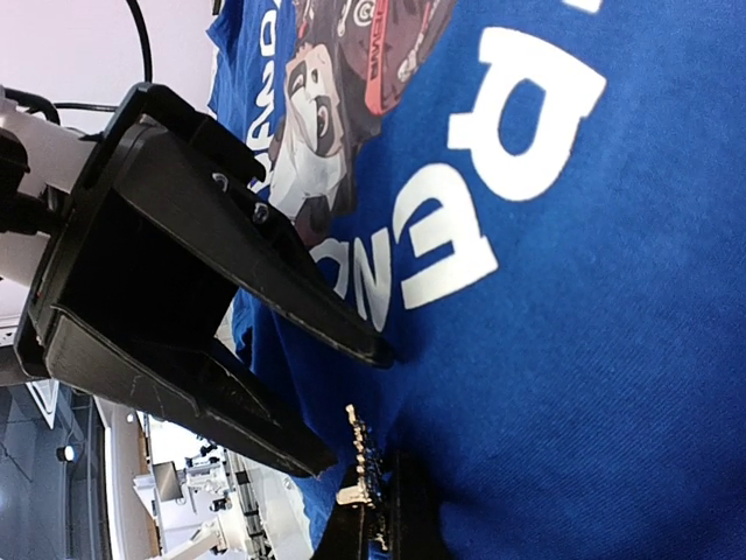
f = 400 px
Prompt: Does the left side of the frame lie nearer to the white lettering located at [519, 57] than the right side does?
Response: no

Prompt: Suppose the white lettering gets nudged to the left in the picture; would it end up more centred?
Response: yes

